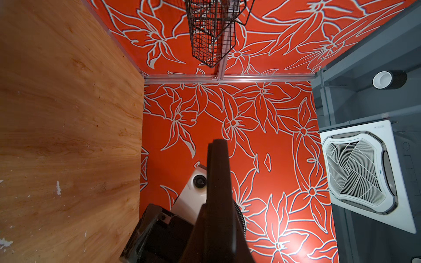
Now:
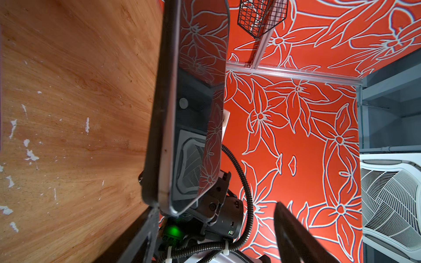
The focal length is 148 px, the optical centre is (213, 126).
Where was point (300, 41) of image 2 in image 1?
[256, 53]
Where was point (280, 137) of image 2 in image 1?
[254, 138]
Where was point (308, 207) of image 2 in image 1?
[286, 196]
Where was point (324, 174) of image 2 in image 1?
[295, 164]
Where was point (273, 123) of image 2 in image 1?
[246, 126]
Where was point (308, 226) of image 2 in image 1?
[288, 213]
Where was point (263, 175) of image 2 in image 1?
[243, 176]
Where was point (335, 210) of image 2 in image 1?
[308, 193]
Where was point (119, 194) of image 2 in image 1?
[106, 236]
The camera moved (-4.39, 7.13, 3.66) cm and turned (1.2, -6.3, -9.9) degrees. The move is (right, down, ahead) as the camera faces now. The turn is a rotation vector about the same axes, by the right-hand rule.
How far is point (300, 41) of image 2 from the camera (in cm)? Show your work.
Same point in image 1: (256, 53)
Lens distortion: small, but non-square pixels can throw off triangulation
Depth ≈ 59.3 cm
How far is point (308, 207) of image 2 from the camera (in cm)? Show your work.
Same point in image 1: (286, 196)
Lens distortion: small, but non-square pixels can throw off triangulation
Depth ≈ 66.5 cm
